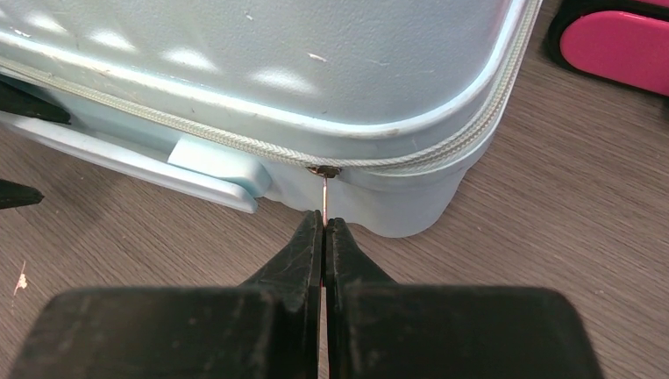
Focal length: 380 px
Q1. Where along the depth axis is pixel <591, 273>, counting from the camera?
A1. 222 millimeters

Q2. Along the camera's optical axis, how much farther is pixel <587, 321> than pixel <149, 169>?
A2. 33 millimeters

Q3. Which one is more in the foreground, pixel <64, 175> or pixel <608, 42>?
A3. pixel <608, 42>

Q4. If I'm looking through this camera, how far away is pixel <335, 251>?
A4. 104 millimeters

